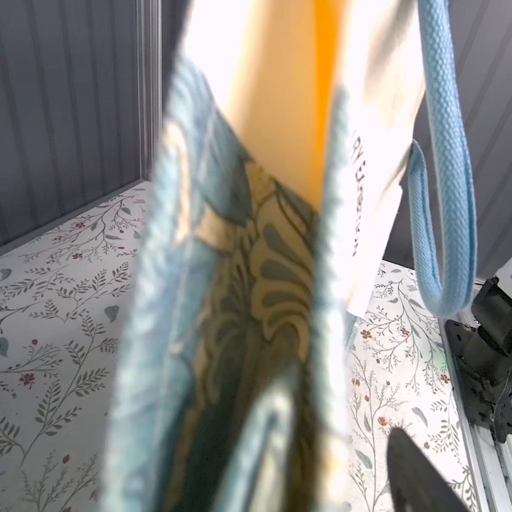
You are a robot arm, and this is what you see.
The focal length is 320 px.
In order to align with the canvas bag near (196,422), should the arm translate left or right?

left

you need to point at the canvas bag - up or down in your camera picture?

Up, in its own frame.

